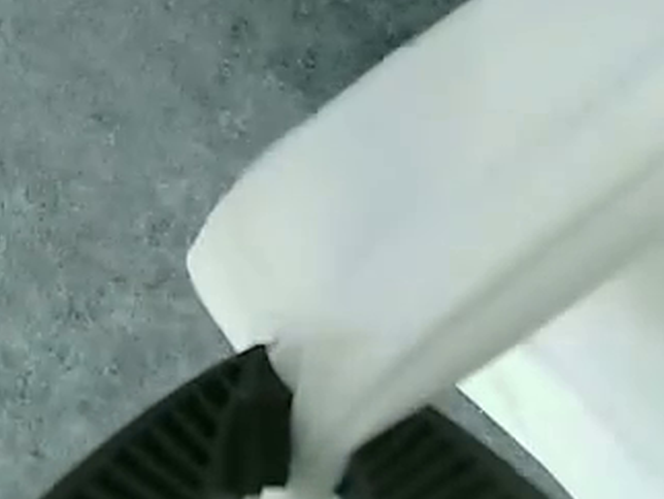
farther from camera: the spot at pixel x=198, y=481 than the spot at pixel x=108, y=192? no
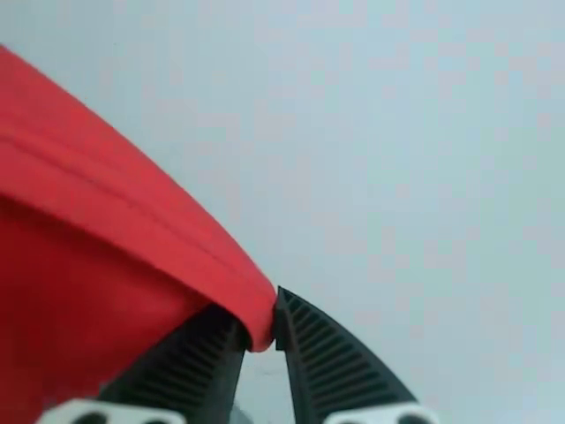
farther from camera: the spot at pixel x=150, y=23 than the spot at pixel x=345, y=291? no
